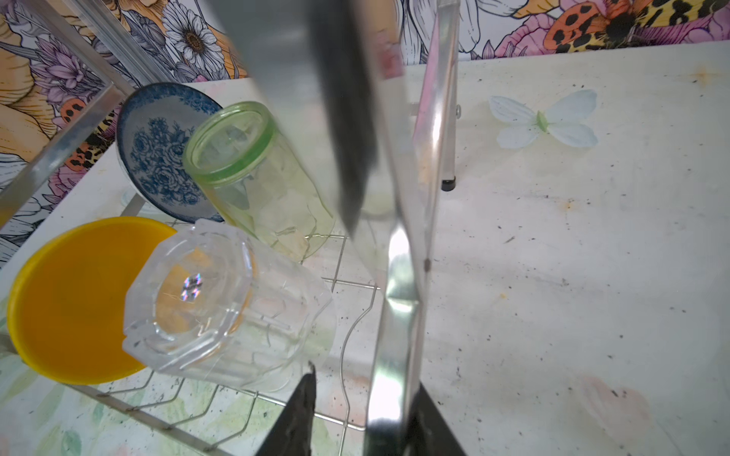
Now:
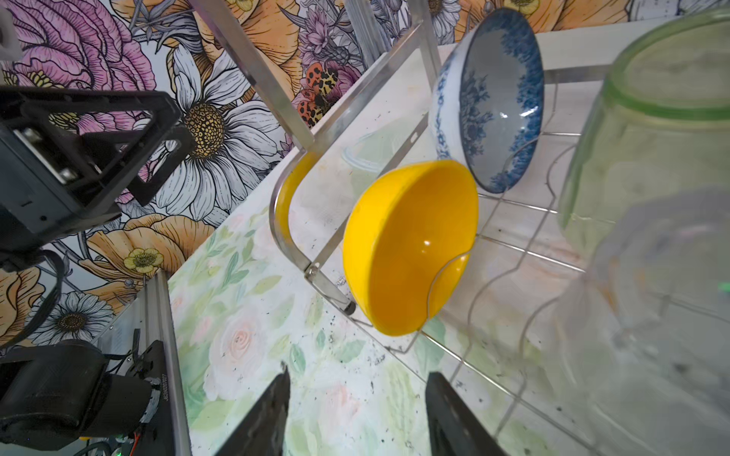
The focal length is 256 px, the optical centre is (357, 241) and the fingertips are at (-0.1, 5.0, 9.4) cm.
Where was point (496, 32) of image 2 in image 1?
[168, 98]
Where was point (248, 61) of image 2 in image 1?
out of view
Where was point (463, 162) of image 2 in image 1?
[151, 210]
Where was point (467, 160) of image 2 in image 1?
[158, 207]
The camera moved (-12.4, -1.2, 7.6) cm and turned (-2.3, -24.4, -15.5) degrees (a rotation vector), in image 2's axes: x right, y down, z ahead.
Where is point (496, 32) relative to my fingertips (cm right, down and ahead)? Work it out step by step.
Same point in image 1: (168, 98)
Lens distortion: small
Without the rotation = (168, 98) rotated by (2.3, 24.4, 15.5) degrees = (336, 82)
Shift in x = 336 − 496 = -160 px
Pixels from centre = 336 − 357 = -21 px
Depth = (focal length × move right − pixels from centre × move ahead) ÷ shift = (256 × (-12.4) − (-21) × 7.6) ÷ (-160) = (-3174.4 − (-159.6)) ÷ (-160) = -3014.8 ÷ (-160) = 18.8 cm
Right of the camera ≈ 10.2 cm
Down from the camera ≈ -14.4 cm
From the fingertips = (right, down, depth) − fingertips = (10.2, -14.4, 18.8) − (-0.1, 5.0, 9.4) = (10.3, -19.4, 9.4) cm
Between the fingers? no
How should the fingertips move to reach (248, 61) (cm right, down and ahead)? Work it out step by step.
Same point in image 1: out of view, so can't triangulate
Depth by eye ≈ 15.2 cm
Right of the camera ≈ -6.5 cm
Down from the camera ≈ -10.0 cm
From the fingertips = (right, down, depth) − fingertips = (-6.5, -10.0, 15.2) − (-0.1, 5.0, 9.4) = (-6.4, -15.0, 5.8) cm
Between the fingers? no
